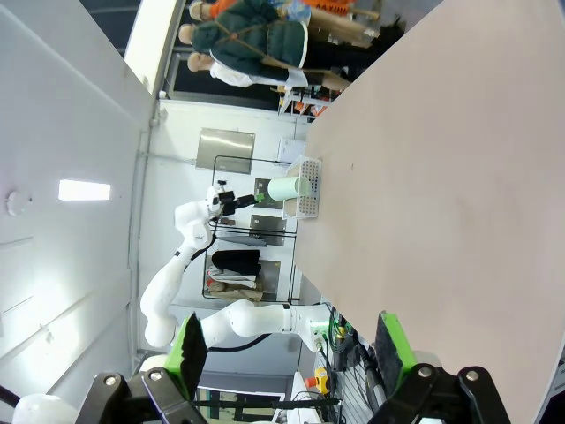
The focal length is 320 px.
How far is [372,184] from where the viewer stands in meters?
0.641

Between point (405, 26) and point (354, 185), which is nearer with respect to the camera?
point (354, 185)

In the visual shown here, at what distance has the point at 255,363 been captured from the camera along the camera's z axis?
15.039 ft

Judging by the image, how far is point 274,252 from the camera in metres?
4.576

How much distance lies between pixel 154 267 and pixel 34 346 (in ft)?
8.541

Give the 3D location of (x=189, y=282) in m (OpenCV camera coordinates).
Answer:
(-1.343, 0.792, 4.334)

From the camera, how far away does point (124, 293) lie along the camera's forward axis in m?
3.882

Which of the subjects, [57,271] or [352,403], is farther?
[57,271]

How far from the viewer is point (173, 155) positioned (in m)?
4.226

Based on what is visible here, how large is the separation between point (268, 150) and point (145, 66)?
2169 mm

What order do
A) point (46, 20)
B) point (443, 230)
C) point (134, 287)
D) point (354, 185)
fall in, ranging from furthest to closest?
point (134, 287) → point (46, 20) → point (354, 185) → point (443, 230)

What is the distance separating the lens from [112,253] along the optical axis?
335.2 centimetres

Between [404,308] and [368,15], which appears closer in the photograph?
[404,308]

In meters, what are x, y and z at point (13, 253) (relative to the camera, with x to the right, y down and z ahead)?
(-1.691, 0.169, 1.478)

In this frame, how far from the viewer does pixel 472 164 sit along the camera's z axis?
34.3cm

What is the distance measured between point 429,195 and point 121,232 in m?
3.872

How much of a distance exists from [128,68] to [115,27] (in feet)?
5.121

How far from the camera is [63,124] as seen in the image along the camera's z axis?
1894 mm

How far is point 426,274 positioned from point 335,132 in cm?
61.2

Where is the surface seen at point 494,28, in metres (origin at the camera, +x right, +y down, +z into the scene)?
(0.258, -0.242, 0.277)

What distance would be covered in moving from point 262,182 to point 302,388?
3.436 m

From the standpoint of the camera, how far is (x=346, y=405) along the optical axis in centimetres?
95.8

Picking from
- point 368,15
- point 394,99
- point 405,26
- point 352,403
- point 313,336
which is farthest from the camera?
point 368,15
